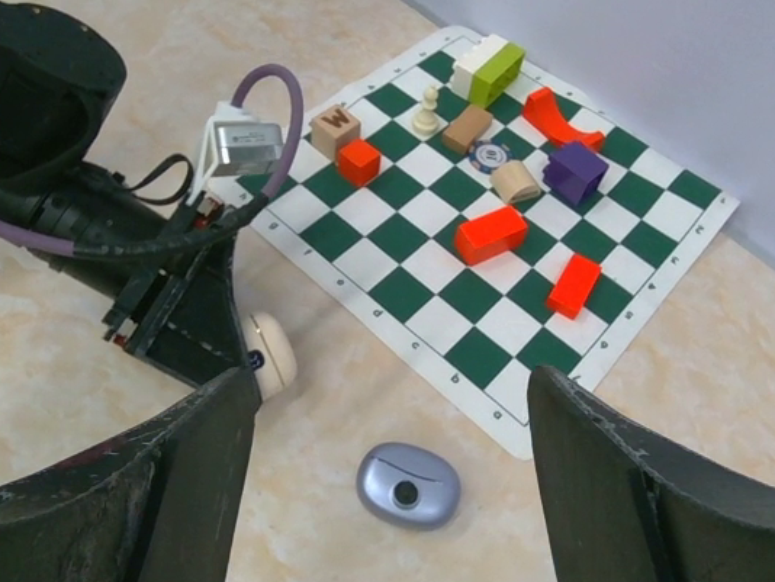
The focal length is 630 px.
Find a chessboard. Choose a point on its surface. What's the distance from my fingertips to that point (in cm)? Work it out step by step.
Where the fingertips would meet: pixel (391, 381), depth ≈ 14.9 cm
Chessboard: pixel (465, 320), depth ≈ 46.5 cm
Ahead = object depth - fingertip depth = 46.5 - 14.9 = 31.6 cm
Right of the fingertips ≈ 4.6 cm
Down from the fingertips ≈ -0.2 cm
Straight-line distance = sqrt(ahead^2 + right^2 + down^2) = sqrt(31.6^2 + 4.6^2 + (-0.2)^2) = 31.9 cm
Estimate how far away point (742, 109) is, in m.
0.508
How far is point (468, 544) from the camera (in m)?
0.383
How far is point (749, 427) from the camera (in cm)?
44.7
